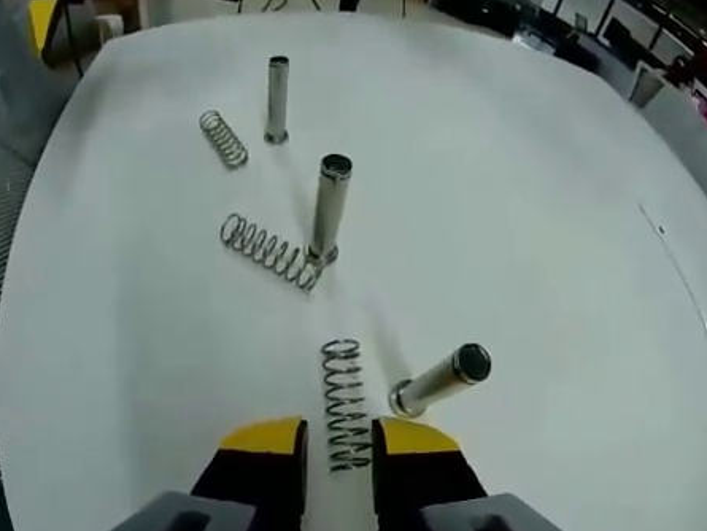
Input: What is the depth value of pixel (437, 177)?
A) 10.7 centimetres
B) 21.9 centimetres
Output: B) 21.9 centimetres
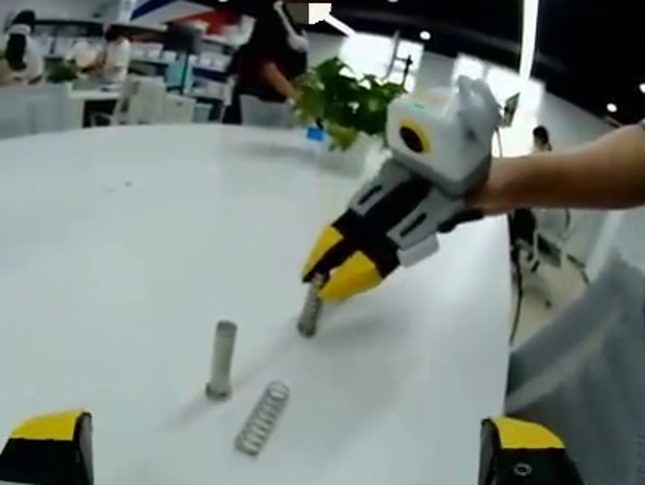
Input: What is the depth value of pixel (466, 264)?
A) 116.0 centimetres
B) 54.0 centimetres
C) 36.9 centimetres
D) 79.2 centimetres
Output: B) 54.0 centimetres
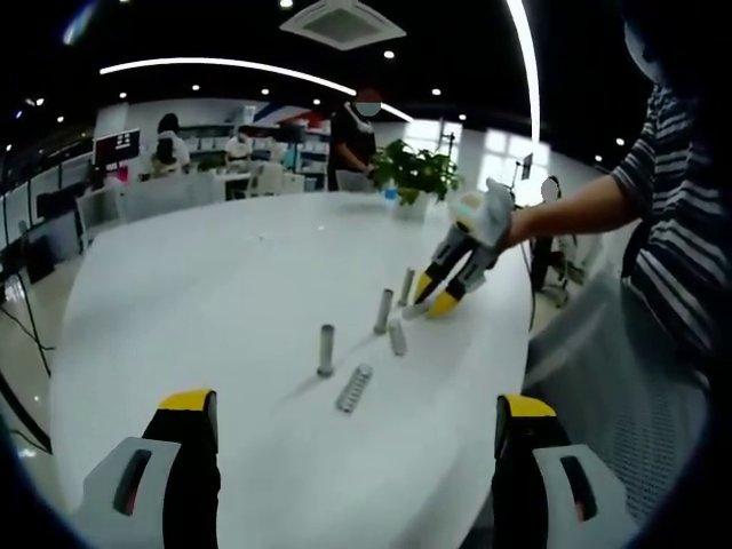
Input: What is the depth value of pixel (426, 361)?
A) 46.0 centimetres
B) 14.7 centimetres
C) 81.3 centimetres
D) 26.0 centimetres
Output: D) 26.0 centimetres
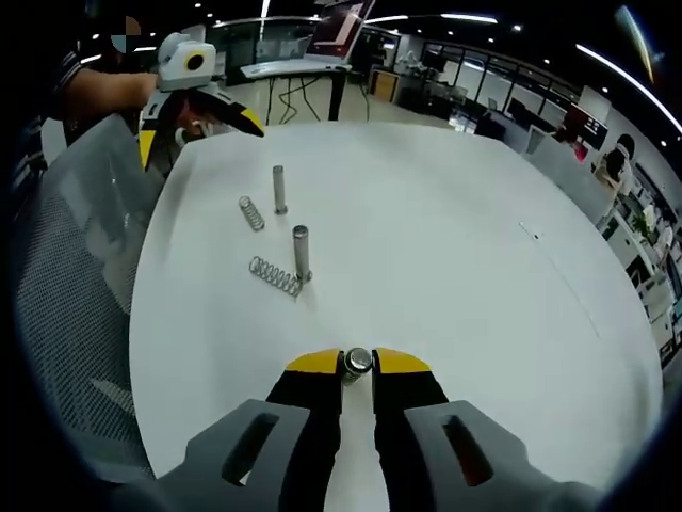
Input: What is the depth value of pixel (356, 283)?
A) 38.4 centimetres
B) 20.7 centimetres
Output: B) 20.7 centimetres
